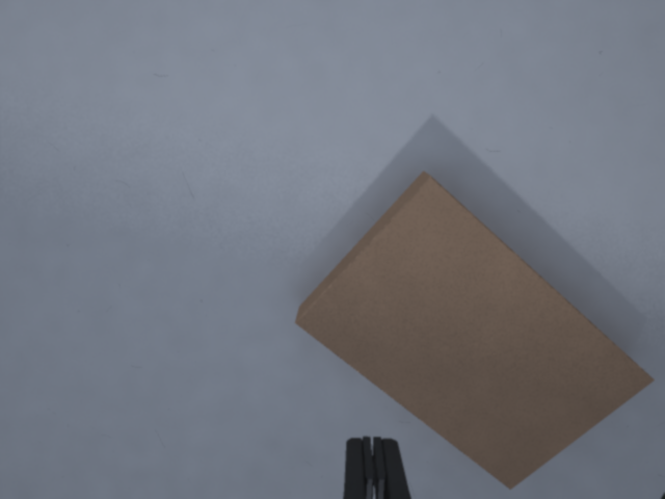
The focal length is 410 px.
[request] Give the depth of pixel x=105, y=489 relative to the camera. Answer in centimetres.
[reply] 30.9
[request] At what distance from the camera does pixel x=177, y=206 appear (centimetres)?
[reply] 24.3
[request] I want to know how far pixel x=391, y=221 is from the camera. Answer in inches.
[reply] 8.5
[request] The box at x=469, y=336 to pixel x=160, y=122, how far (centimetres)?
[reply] 21.0
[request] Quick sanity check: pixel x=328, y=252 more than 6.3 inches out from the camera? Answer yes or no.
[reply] Yes.
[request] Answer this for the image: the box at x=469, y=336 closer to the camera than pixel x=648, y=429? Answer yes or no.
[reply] Yes.
